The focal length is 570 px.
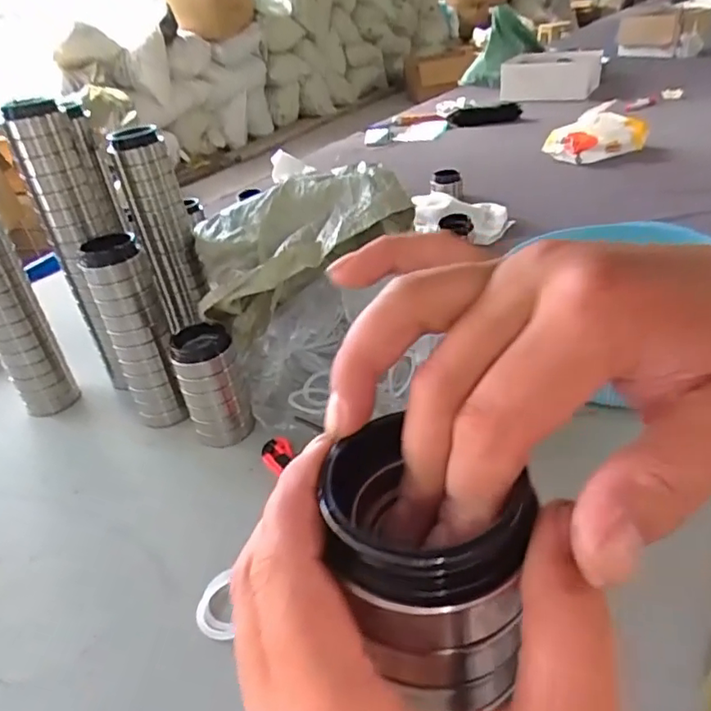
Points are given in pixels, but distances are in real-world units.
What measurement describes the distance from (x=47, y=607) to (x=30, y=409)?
333 mm

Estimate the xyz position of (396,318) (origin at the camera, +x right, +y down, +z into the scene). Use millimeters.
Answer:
(13, -12, 176)

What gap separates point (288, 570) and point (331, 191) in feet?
1.85

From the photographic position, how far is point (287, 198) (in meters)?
0.69

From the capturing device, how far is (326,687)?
0.13 meters

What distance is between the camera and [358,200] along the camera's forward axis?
2.056 feet

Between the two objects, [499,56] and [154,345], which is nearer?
[154,345]

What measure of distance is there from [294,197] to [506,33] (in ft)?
7.17

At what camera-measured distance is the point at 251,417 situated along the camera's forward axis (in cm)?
67.8

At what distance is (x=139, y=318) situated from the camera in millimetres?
638

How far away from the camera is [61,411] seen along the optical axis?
30.01 inches

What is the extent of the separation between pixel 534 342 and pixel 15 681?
49.6 centimetres

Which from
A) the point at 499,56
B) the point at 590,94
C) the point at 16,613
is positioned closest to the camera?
the point at 16,613

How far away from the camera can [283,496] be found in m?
0.16

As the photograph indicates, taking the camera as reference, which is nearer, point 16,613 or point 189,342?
point 16,613

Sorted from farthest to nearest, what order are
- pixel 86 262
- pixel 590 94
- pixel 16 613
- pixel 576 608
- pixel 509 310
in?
pixel 590 94, pixel 86 262, pixel 16 613, pixel 509 310, pixel 576 608

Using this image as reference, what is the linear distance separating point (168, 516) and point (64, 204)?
380 mm

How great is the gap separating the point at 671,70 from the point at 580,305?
8.454ft

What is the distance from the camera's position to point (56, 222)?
66.6 centimetres

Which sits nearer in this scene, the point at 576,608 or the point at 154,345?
the point at 576,608

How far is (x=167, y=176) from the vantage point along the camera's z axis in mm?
736

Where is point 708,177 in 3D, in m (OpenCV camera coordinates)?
(0.806, -0.407, 1.302)

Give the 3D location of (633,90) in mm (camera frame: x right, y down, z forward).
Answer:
(1080, -1029, 2211)
